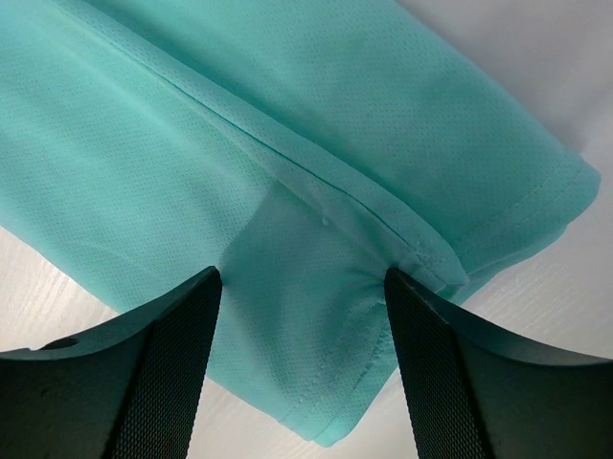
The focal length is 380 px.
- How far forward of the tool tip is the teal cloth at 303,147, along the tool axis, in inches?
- 1.0 inches.
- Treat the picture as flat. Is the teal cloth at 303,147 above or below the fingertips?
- Above.
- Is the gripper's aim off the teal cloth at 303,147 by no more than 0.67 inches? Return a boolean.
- False
